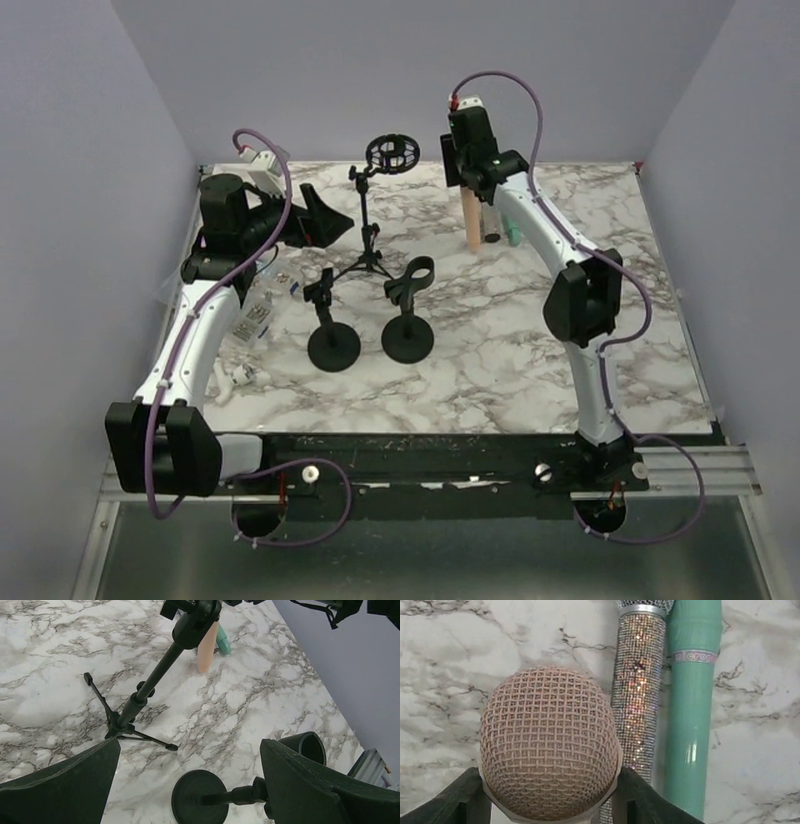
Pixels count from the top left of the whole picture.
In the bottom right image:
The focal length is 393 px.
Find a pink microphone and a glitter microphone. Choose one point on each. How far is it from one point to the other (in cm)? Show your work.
Pink microphone: at (550, 745), depth: about 11.6 cm
Glitter microphone: at (639, 678), depth: about 30.6 cm
Offset in the image plane: about 7.3 cm
Depth offset = 30.6 - 11.6 = 19.0 cm
Distance = sqrt(offset in the image plane^2 + depth offset^2) = sqrt(7.3^2 + 19.0^2) = 20.4 cm
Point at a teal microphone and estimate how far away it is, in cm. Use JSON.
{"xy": [692, 692], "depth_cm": 31.6}
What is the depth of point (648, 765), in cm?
31.0
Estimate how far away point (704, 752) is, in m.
0.317
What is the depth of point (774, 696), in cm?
36.5
